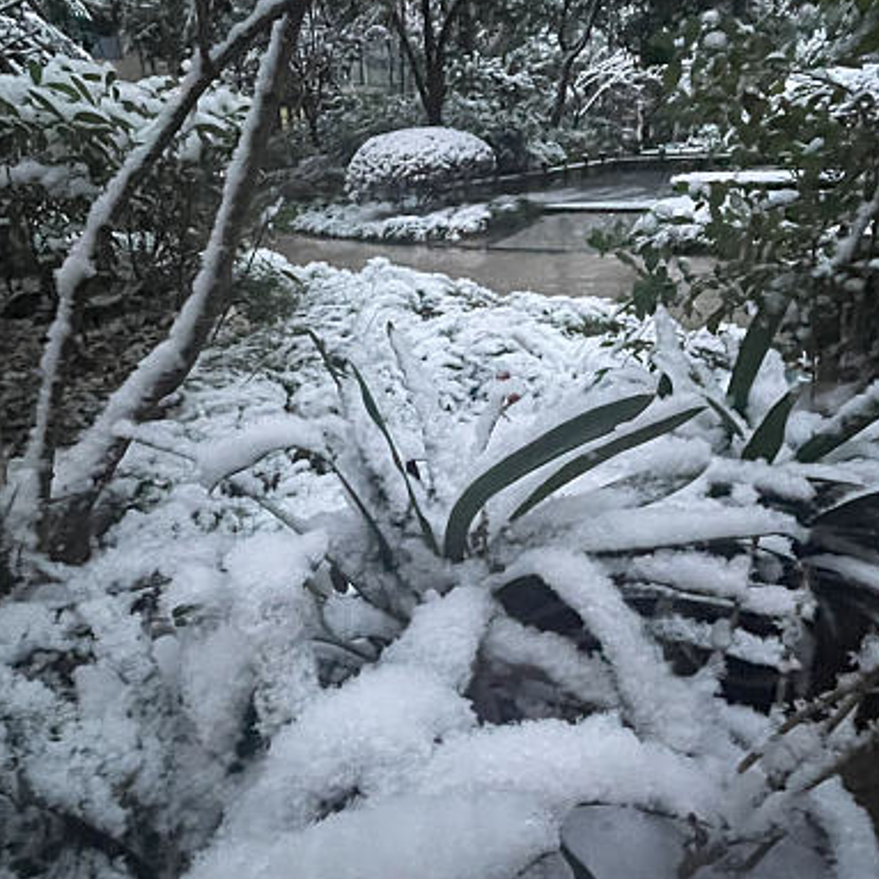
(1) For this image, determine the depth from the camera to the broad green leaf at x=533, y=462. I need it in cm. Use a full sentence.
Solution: The camera sees the broad green leaf at x=533, y=462 at a depth of 116.3 centimetres.
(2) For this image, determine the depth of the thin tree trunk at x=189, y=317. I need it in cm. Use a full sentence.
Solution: The camera sees the thin tree trunk at x=189, y=317 at a depth of 139.7 centimetres.
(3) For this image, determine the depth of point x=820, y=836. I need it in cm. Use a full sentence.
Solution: The camera sees point x=820, y=836 at a depth of 99.9 centimetres.
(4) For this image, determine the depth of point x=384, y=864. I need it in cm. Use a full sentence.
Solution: The camera sees point x=384, y=864 at a depth of 82.0 centimetres.
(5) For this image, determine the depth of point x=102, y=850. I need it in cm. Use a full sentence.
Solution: The camera sees point x=102, y=850 at a depth of 91.4 centimetres.
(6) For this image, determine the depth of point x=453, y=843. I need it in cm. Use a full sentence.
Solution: The camera sees point x=453, y=843 at a depth of 82.8 centimetres.
